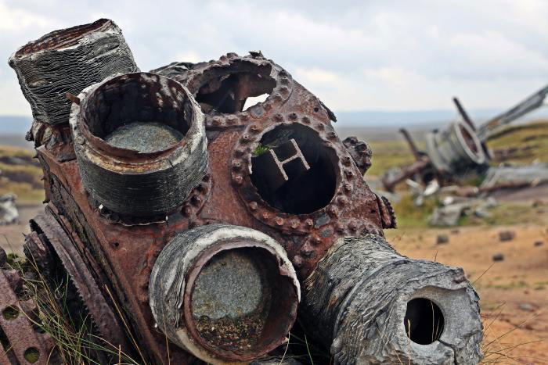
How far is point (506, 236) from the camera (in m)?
11.961
